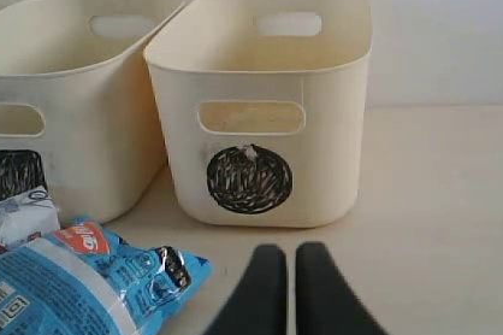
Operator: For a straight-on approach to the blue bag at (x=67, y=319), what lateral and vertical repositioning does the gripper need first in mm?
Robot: left: 123 mm, down: 145 mm
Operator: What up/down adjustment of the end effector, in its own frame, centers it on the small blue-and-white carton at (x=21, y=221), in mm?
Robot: down: 135 mm
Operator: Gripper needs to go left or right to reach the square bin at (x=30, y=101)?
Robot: left
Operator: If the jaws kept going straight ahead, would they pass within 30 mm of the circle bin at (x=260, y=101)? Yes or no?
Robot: no
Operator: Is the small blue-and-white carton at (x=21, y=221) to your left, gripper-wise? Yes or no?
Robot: yes
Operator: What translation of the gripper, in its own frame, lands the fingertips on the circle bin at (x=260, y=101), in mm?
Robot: left: 20 mm, down: 61 mm, forward: 304 mm
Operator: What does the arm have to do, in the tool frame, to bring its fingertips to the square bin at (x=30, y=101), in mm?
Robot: left: 186 mm, down: 63 mm, forward: 310 mm
